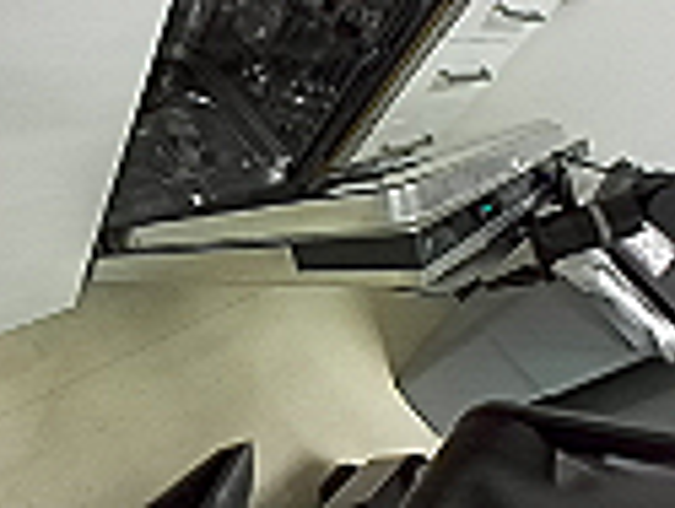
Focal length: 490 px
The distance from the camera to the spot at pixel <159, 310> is 42.0 inches.
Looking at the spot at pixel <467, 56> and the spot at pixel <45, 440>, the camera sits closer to the spot at pixel <45, 440>.
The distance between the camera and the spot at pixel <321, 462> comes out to 41.8 inches.
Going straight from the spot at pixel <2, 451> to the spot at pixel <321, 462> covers 23.5 inches.
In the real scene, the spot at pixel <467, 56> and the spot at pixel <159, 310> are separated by 33.4 inches, point to point.
